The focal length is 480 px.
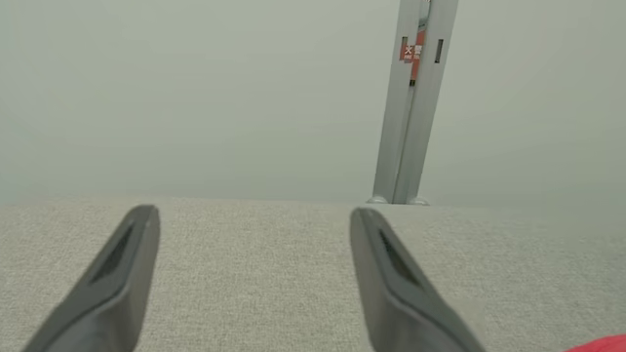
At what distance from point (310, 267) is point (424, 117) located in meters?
0.476

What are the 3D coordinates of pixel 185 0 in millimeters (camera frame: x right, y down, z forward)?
(-184, -257, 682)

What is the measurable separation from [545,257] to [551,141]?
45.4 cm

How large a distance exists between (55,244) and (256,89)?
1.415 ft

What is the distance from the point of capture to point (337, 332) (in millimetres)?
313

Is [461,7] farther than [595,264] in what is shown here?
Yes

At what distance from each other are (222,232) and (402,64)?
17.76 inches

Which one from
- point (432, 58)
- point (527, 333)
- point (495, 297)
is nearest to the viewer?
point (527, 333)

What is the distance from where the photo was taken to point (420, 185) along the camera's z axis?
2.745 feet

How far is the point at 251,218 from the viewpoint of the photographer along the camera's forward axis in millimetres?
454

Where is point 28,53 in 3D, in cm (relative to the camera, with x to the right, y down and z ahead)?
(-43.8, -19.4, 68.4)

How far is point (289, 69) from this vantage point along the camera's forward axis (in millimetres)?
737

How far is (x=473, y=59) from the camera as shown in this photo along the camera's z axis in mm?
759

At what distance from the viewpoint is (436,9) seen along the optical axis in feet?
2.387

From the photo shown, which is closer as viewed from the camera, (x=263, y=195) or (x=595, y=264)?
(x=595, y=264)

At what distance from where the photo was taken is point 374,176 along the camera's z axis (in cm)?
82.2

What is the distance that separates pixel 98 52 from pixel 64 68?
2.49 inches

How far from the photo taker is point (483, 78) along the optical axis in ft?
2.531

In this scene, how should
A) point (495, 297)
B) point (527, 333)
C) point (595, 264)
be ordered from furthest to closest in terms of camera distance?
point (595, 264) → point (495, 297) → point (527, 333)

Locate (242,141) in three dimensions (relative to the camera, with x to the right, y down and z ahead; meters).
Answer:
(-0.116, -0.057, 0.775)

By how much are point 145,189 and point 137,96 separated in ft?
0.532

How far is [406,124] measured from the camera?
794 mm

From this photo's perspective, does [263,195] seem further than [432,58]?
Yes
